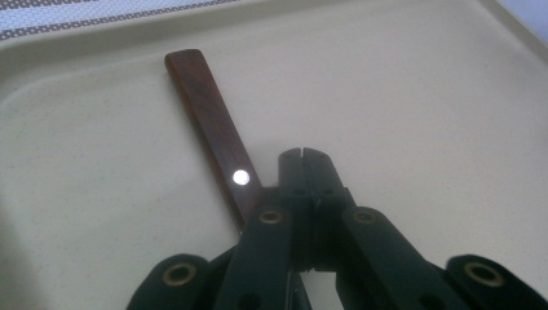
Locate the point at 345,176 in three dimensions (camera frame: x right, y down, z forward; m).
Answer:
(0.033, 0.010, 0.130)

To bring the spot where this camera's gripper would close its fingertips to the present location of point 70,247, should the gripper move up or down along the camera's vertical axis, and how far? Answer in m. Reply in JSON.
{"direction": "down", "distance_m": 0.021}

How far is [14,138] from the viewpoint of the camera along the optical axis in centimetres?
9.4

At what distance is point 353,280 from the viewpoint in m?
0.063

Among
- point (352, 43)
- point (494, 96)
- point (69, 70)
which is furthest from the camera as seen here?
point (494, 96)

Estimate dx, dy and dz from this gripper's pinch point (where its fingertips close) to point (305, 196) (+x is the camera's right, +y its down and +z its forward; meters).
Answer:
(-0.001, 0.004, -0.038)

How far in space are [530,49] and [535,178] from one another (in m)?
0.149

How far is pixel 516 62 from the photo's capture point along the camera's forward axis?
0.236 metres

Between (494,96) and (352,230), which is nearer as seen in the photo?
(352,230)

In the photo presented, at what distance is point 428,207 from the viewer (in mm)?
137

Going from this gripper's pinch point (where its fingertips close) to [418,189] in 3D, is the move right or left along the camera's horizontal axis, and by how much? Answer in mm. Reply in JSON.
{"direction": "right", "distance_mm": 63}

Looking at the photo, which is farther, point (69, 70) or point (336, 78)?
point (336, 78)

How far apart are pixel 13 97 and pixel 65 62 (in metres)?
0.021

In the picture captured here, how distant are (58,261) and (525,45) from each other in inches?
14.13

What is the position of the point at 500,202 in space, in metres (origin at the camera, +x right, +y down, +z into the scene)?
(0.126, 0.026, 0.154)

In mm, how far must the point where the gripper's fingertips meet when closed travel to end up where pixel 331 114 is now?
46

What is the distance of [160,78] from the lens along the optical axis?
0.400 feet

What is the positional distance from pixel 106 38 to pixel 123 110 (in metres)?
0.033

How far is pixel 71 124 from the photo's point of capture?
4.01 inches

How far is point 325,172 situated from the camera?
8.7 centimetres

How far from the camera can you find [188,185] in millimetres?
106

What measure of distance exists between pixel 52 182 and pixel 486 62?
0.939 feet

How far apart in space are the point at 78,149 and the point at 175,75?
1.81 inches

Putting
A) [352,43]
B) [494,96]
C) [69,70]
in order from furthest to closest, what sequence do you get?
[494,96]
[352,43]
[69,70]

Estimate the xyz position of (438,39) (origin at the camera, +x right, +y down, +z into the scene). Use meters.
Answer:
(0.126, -0.089, 0.213)

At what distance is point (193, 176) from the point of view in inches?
4.24

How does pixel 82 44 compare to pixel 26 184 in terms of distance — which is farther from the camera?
pixel 82 44
